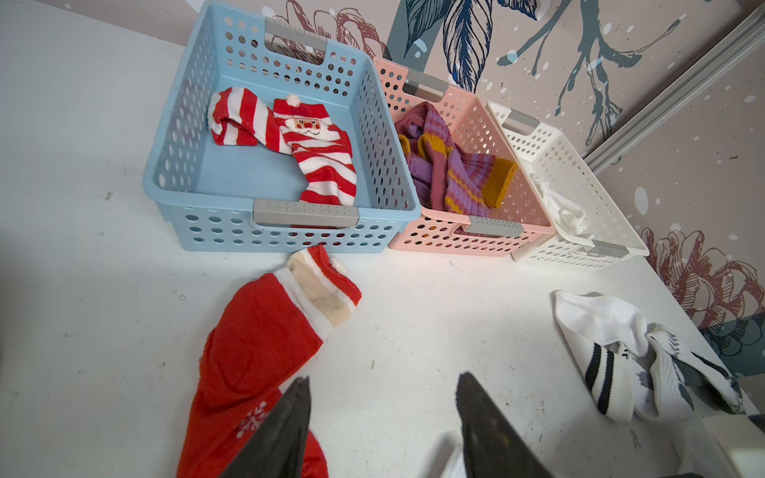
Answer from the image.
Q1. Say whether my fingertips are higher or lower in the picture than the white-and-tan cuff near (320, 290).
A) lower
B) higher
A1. A

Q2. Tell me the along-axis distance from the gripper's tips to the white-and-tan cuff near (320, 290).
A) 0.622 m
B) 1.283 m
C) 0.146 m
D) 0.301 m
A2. C

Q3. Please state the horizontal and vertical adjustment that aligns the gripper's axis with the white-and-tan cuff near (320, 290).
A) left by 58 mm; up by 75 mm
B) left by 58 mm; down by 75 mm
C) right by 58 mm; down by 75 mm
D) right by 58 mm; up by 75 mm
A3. B

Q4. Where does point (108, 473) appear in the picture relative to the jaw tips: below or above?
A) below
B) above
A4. A

